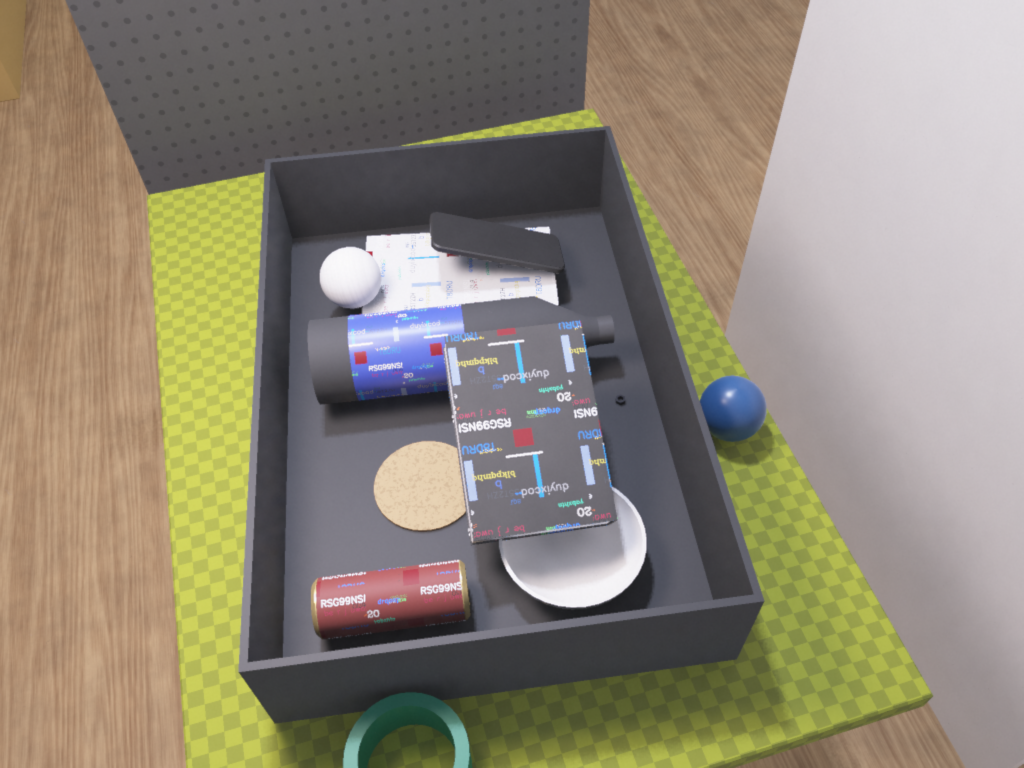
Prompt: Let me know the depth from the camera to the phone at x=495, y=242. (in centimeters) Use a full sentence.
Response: The phone at x=495, y=242 has a depth from the camera of 102.3cm.

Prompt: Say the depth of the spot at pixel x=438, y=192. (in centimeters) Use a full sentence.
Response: From the lens, the spot at pixel x=438, y=192 is about 110.1cm away.

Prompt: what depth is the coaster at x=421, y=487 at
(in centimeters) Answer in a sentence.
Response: The distance between the camera and the coaster at x=421, y=487 comes out to 89.9cm.

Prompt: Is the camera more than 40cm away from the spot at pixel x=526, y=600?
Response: Yes.

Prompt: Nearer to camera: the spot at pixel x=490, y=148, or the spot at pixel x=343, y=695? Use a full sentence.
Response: Looking at the spot at pixel x=490, y=148 and the spot at pixel x=343, y=695, the camera sits closer to the spot at pixel x=343, y=695.

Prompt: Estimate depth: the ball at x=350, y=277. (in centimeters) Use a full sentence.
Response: Looking through the camera, the ball at x=350, y=277 is about 97.1cm away.

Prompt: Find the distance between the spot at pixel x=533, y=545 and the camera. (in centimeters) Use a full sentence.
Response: The z-distance from the camera to the spot at pixel x=533, y=545 is 85.8cm.

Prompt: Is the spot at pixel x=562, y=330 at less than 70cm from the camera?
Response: No.

